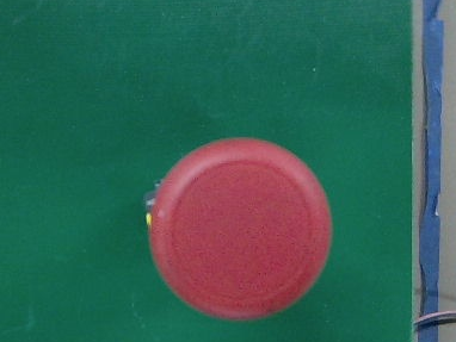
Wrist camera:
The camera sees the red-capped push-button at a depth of 0.142m.
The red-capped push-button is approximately 0.048m in width.
